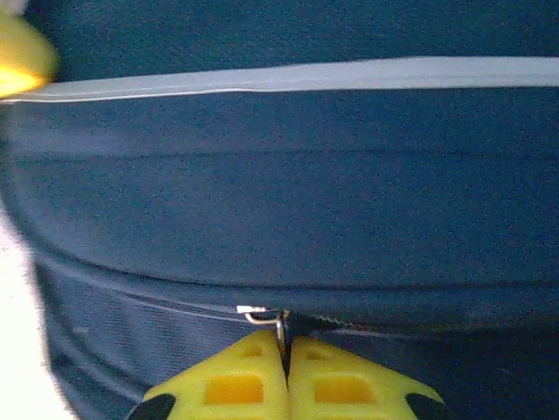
(1) Compute the depth of the spot at pixel (248, 380) in camera coordinates. Use cm. Number only.
Solution: 7.0
(2) In the actual world, the spot at pixel (411, 222) is how far from the spot at pixel (219, 225) (cm)? Number only.
Solution: 4.7
(3) Pick the nearer of the spot at pixel (185, 375) and the spot at pixel (219, 225).
Solution: spot at pixel (185, 375)
(4) Which has more distance from the camera: the spot at pixel (57, 63) or the spot at pixel (392, 240)?
Solution: spot at pixel (57, 63)
(5) Estimate depth: the spot at pixel (411, 222). Use cm. Number only.
Solution: 8.6
(6) Estimate depth: the spot at pixel (459, 379). Use cm. Number only.
Solution: 9.6
